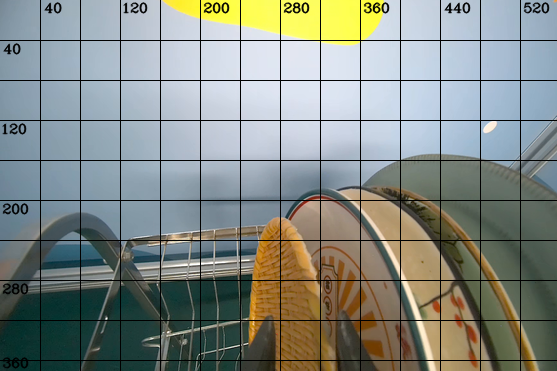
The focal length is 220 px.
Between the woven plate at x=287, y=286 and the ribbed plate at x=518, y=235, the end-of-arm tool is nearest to the woven plate.
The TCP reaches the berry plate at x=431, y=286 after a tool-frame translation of 5.4 cm to the right, 1.6 cm up and 0.4 cm forward.
